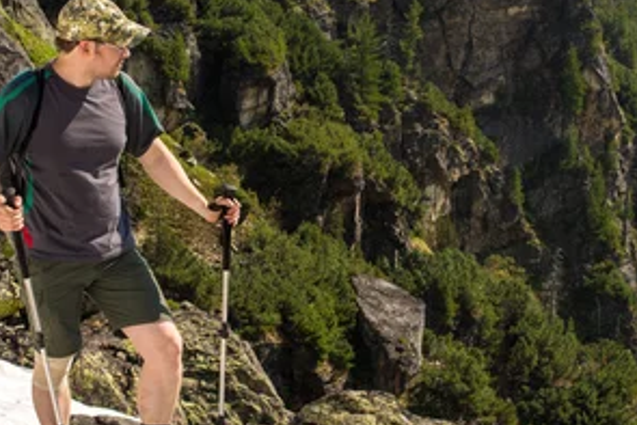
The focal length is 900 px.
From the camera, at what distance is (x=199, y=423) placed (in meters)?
15.7

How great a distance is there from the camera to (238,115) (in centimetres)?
6059

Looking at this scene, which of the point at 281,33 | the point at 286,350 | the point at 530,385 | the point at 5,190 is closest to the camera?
the point at 5,190

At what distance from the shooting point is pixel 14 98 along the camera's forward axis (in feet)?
17.1

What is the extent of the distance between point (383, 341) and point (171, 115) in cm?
2254

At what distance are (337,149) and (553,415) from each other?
21.1m

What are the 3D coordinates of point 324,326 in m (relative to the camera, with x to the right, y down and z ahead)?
(0.25, 4.55, 35.91)

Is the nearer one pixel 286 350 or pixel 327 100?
pixel 286 350

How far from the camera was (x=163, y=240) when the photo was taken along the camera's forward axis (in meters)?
31.4

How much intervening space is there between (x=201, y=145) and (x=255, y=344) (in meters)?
25.7

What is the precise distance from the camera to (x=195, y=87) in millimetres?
60477

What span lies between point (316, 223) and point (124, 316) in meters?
51.6

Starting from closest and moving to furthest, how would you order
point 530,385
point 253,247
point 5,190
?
point 5,190 → point 253,247 → point 530,385

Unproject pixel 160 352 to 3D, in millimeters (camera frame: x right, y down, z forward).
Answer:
(-1031, 917, 5857)

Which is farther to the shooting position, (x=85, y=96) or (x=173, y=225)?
(x=173, y=225)

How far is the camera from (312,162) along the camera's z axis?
188 feet

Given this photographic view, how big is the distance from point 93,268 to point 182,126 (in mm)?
52173

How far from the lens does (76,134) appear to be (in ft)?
17.7

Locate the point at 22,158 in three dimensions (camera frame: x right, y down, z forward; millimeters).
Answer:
(-1801, -329, 5421)

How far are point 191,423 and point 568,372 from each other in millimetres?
48079

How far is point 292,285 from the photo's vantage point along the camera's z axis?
36983mm

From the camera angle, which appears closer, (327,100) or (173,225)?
(173,225)

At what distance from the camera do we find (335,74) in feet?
243
